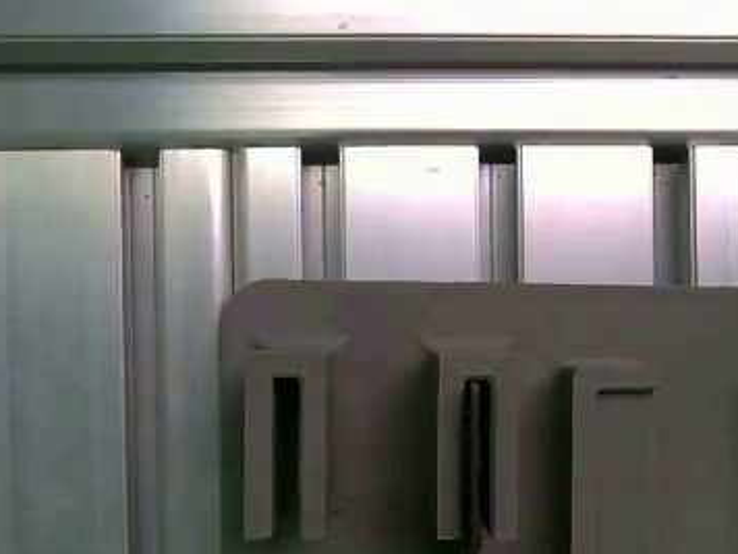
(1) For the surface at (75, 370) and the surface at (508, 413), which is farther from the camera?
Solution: surface at (75, 370)
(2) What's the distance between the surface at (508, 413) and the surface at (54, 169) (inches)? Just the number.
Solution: 4.4
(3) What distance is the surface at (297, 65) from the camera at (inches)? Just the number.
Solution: 7.3
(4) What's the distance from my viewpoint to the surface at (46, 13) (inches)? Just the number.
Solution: 7.3
